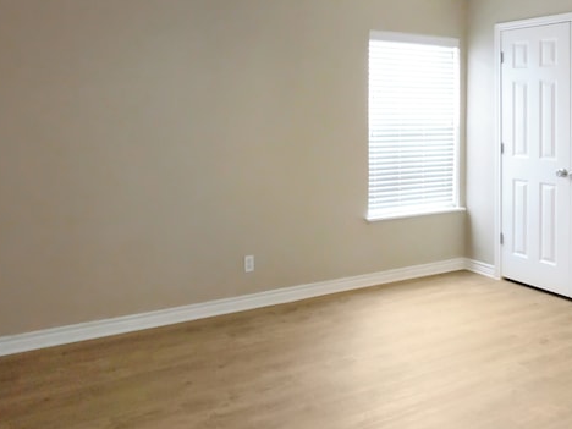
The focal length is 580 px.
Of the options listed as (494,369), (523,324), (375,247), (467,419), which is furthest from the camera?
(375,247)

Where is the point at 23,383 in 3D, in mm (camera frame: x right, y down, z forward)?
(-1455, 937, 3167)

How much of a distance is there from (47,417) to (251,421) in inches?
39.7

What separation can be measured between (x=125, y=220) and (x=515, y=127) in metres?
3.30

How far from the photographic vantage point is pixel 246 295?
4414mm

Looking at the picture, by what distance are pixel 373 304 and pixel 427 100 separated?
75.8 inches

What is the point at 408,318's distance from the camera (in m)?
4.25

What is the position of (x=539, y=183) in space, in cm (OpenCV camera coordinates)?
(206, -25, 483)

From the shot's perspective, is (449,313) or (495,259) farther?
(495,259)

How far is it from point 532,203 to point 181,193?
289cm

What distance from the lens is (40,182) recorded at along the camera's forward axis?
11.7 feet

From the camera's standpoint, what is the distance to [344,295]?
479 centimetres

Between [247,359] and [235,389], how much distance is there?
15.4 inches

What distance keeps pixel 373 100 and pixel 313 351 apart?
90.3 inches

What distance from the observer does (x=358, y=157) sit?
4868 millimetres

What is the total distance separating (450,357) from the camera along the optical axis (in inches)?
140

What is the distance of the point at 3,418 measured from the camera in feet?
9.17

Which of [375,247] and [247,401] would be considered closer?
[247,401]

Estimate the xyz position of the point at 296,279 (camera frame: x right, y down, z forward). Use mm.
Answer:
(81, 516, 4648)

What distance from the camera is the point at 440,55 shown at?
5.27 m

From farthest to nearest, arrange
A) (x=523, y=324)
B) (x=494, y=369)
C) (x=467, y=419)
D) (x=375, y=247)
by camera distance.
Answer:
(x=375, y=247) → (x=523, y=324) → (x=494, y=369) → (x=467, y=419)

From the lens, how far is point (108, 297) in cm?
387

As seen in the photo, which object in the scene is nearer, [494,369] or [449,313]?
[494,369]
